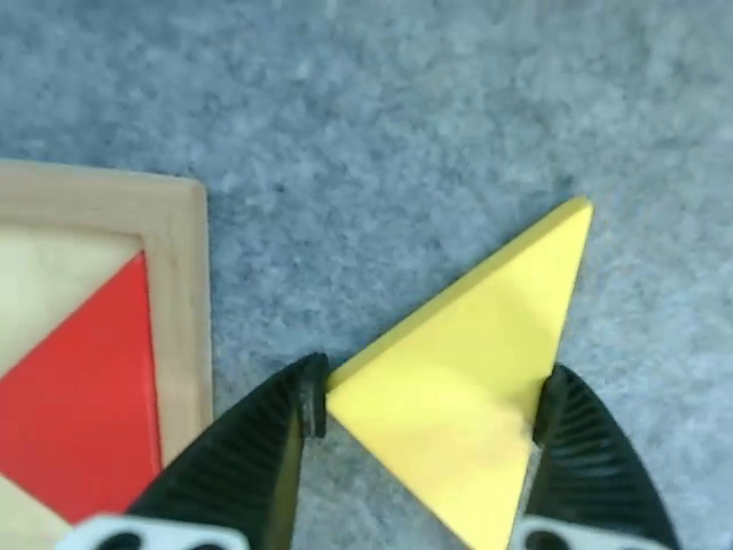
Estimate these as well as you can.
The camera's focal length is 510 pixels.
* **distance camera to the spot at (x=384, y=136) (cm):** 9.9
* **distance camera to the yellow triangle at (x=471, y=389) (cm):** 11.0
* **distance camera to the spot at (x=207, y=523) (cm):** 7.5
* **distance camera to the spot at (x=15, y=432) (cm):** 11.6
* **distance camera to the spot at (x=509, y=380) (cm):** 11.0
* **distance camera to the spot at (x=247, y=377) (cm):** 12.1
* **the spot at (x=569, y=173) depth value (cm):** 10.1
